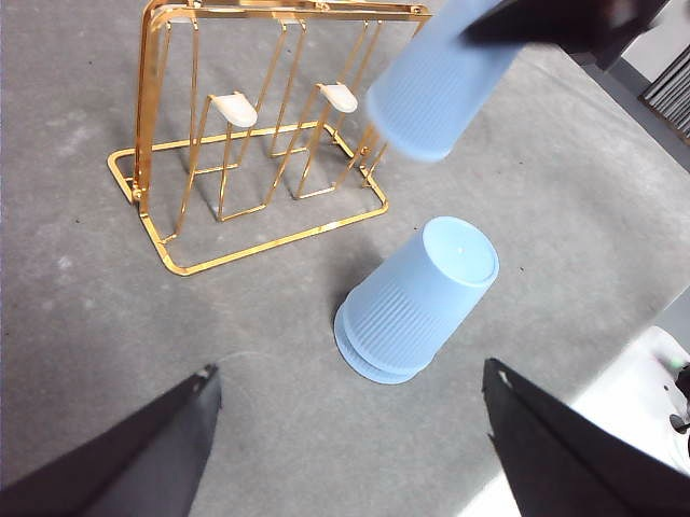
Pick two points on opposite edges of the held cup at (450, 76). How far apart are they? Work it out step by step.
Real size ≈ 5.6 cm
Edges: (409, 43), (483, 102)
Apparent size = √((483 - 409)² + (102 - 43)²) = 95 px
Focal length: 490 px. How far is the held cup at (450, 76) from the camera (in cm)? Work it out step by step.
Distance = focal length · real size / apparent size = 490 · 5.6 / 95 = 28.9 cm
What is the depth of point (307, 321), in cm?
39.1
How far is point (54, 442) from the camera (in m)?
0.282
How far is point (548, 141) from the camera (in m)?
0.714
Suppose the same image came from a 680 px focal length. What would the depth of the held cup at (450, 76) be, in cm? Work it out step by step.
Distance = focal length · real size / apparent size = 680 · 5.6 / 95 = 40.1 cm
